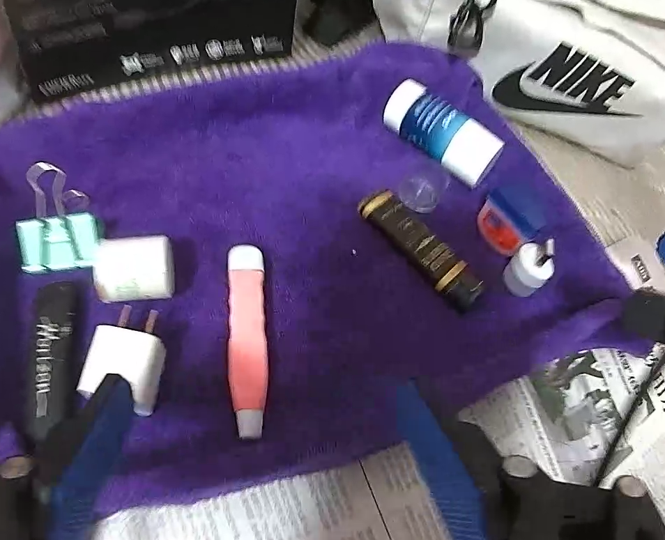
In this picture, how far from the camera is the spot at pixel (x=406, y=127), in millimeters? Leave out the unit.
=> 260
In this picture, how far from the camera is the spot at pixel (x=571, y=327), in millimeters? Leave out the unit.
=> 183
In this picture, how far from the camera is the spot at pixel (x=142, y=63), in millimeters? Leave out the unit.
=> 264
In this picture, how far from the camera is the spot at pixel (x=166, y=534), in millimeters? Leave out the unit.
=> 140
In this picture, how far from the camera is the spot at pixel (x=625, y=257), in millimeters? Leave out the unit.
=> 261
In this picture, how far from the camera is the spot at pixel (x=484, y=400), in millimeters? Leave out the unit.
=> 197
